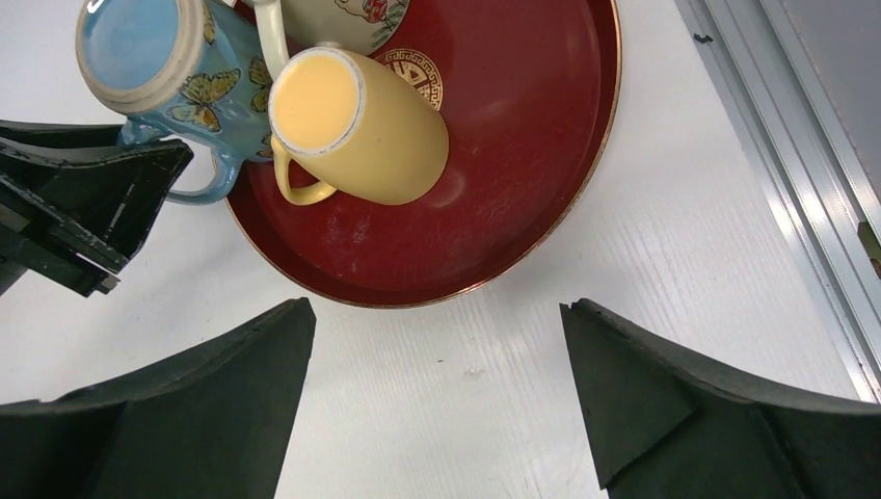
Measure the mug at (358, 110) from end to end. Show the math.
True span ≈ 8.1 cm
Edges: (358, 54), (358, 197)
Span in pixels = 197 - 54 = 143 px
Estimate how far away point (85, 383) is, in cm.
42.0
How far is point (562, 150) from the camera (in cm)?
28.6
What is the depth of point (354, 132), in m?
0.221
